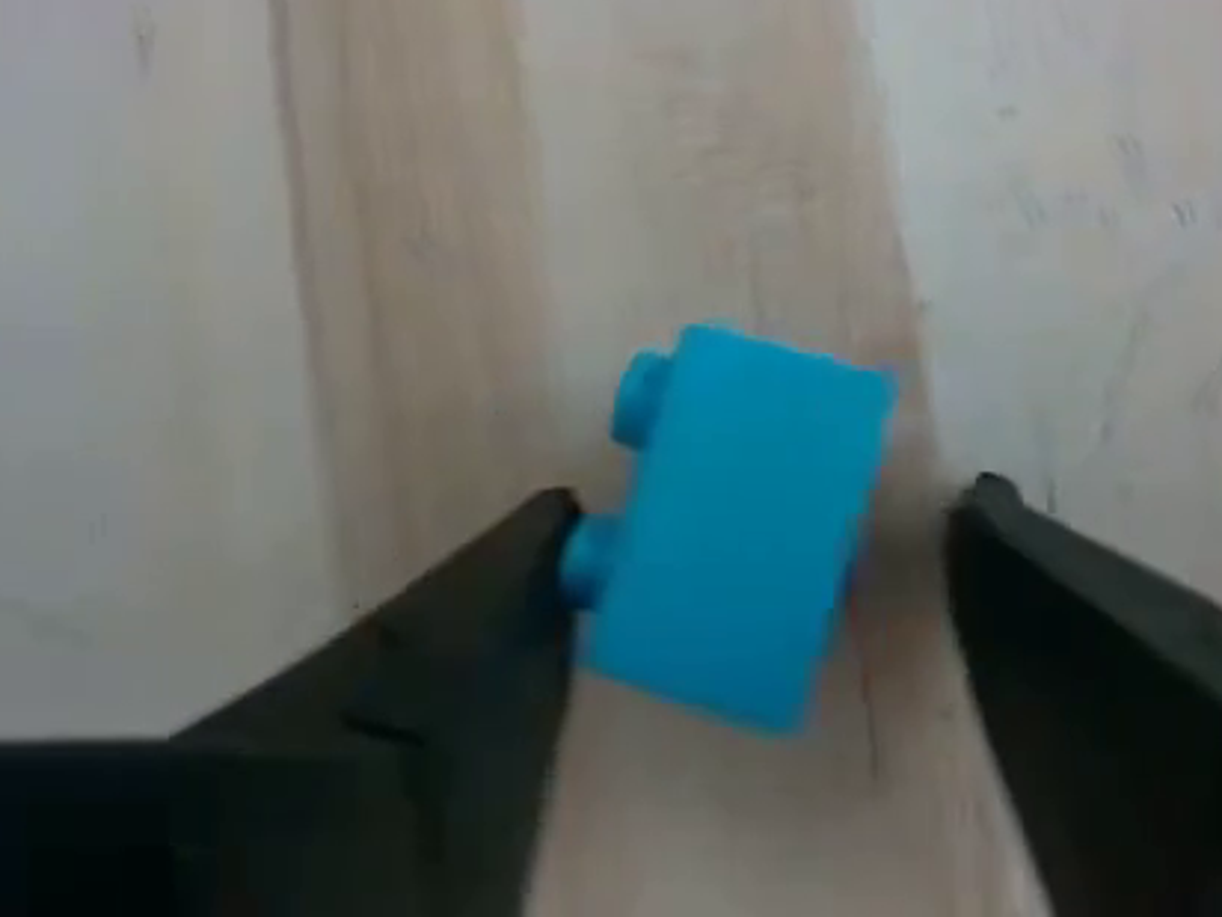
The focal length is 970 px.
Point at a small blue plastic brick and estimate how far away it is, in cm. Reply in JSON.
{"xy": [707, 574], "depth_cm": 8.2}
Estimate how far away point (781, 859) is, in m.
0.110
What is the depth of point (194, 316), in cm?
12.7
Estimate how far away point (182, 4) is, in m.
0.133
